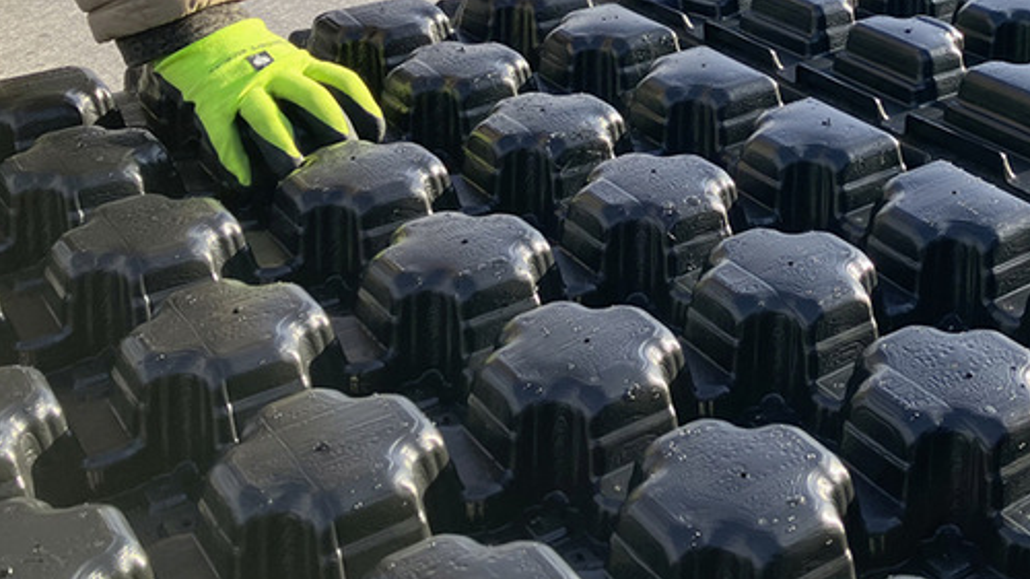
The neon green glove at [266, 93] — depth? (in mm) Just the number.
1364
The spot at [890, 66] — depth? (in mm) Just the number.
1546
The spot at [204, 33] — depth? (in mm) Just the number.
1358
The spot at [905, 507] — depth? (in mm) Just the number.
1141
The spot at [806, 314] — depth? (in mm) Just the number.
1214
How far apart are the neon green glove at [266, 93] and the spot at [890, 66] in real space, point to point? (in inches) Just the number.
19.0
